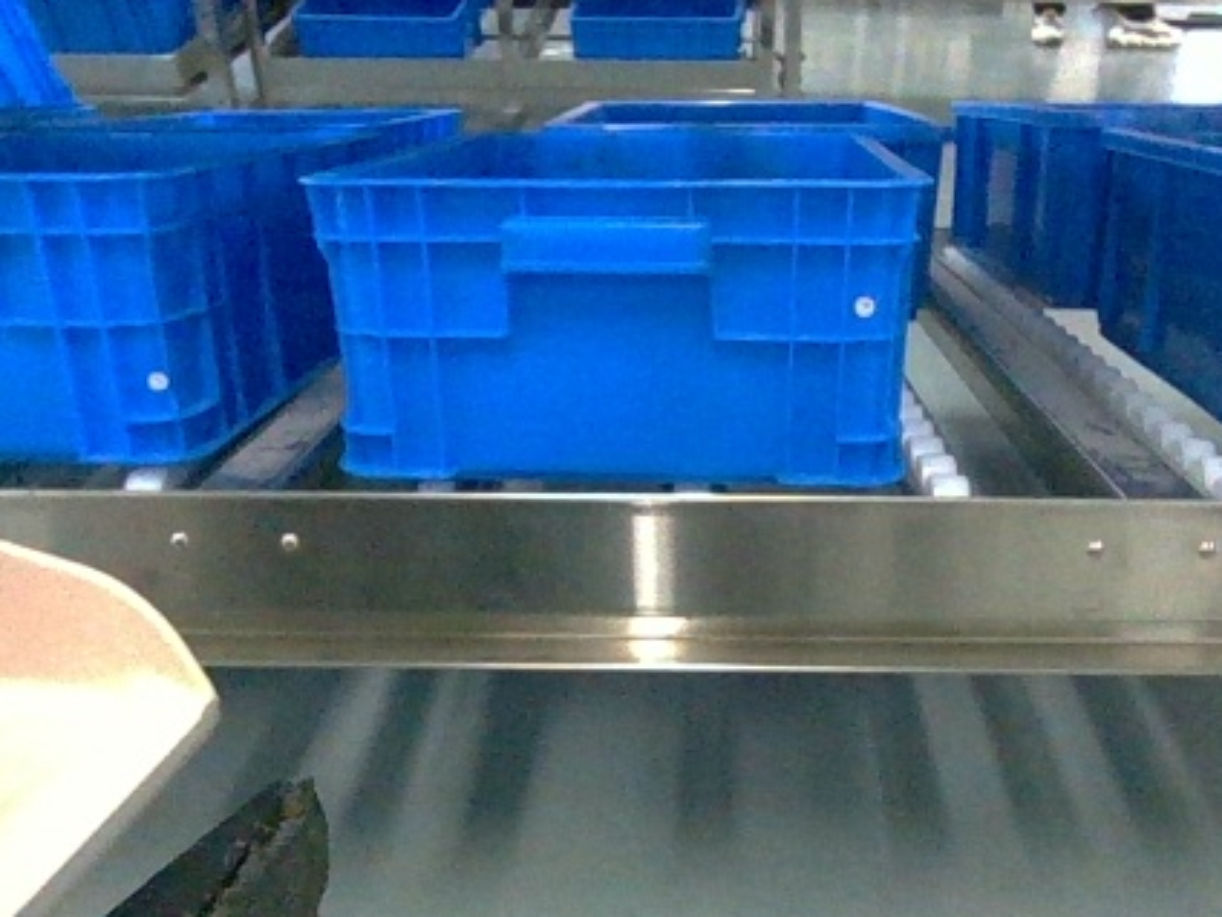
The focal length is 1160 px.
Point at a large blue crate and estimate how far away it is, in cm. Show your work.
Pixel: (647, 307)
Opposite edges: (339, 299), (906, 310)
Size in the image = sqrt((906 - 339)^2 + (310 - 299)^2) = 567 px
Real size ≈ 29.4 cm
Distance from the camera = focal length * real size / size in the image = 1160 * 29.4 / 567 = 60.1 cm
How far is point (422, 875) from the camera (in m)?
0.833
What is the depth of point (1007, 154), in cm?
117.0
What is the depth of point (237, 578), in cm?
59.6
